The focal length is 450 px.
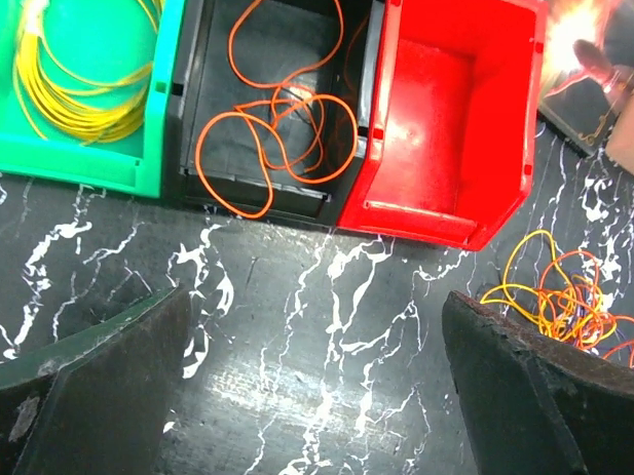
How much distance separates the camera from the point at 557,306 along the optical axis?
0.397m

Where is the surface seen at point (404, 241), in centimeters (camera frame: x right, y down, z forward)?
(7.2, 0.3, 36.5)

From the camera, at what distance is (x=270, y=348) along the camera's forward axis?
335mm

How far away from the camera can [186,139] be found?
27.8 centimetres

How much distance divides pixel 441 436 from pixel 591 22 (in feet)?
1.303

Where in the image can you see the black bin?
[211,37]

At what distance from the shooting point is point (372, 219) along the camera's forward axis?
31.8cm

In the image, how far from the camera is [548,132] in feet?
1.329

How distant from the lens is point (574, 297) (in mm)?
401

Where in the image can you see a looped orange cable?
[288, 108]

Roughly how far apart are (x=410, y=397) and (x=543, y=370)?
30.0 centimetres

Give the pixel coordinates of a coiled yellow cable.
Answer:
(57,97)

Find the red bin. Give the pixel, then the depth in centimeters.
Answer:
(453, 118), 37.8 centimeters

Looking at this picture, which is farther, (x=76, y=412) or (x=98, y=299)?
(x=98, y=299)

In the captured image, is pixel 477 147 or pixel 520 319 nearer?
pixel 477 147

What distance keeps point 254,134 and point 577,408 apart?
0.296m

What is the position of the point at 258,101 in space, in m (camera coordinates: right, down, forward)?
(-0.044, -0.104, 0.340)

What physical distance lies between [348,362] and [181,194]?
0.590ft

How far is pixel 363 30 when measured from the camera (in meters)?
0.289

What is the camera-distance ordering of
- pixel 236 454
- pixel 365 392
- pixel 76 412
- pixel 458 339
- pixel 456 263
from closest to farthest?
pixel 76 412 → pixel 458 339 → pixel 236 454 → pixel 365 392 → pixel 456 263

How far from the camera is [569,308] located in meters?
0.399
